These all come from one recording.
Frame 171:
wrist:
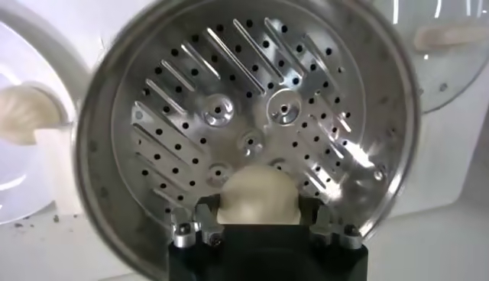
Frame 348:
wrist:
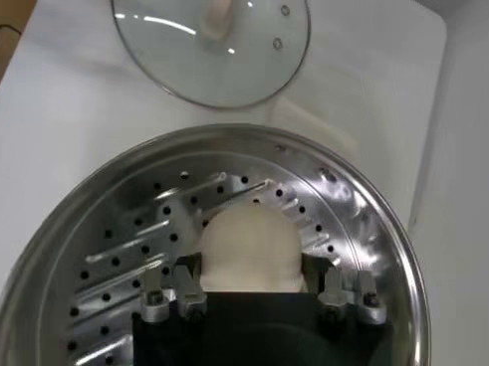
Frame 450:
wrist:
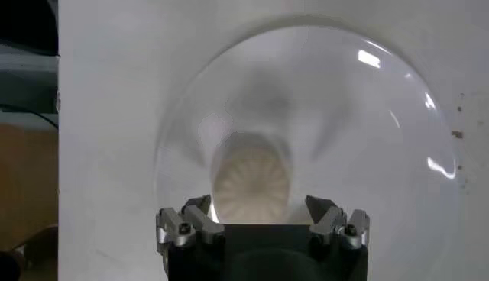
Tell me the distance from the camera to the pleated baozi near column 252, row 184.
Approximately 0.227 m.
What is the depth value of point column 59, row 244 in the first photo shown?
Approximately 0.450 m.
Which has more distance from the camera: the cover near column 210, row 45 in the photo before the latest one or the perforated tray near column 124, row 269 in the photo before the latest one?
The cover.
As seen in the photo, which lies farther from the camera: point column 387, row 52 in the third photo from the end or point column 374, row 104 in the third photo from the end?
Point column 374, row 104 in the third photo from the end.
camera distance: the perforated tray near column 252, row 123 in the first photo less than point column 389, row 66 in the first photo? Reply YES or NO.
NO.
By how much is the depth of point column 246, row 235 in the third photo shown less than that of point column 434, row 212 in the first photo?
0.464 m.
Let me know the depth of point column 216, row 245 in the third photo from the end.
Approximately 0.146 m.
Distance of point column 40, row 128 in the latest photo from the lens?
Approximately 0.856 m.
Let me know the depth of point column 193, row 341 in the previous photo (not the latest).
Approximately 0.131 m.
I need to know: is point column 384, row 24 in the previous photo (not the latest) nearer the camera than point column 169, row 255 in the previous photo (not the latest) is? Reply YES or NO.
NO.
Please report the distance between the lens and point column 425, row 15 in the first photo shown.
Approximately 0.427 m.
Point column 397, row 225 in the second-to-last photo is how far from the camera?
Approximately 0.262 m.
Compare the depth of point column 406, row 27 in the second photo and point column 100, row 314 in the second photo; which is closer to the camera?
Point column 100, row 314 in the second photo.
